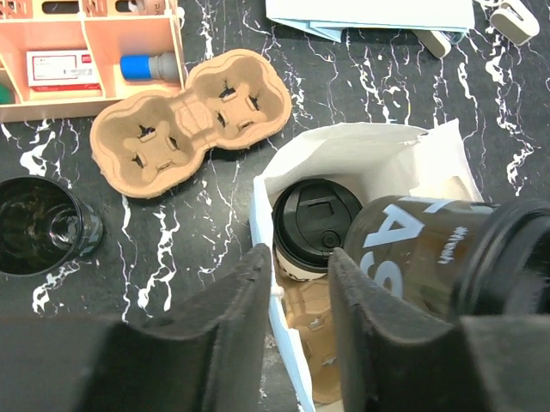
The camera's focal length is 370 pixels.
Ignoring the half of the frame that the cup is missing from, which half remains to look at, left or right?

left

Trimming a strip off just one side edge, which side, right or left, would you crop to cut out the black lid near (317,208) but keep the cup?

right

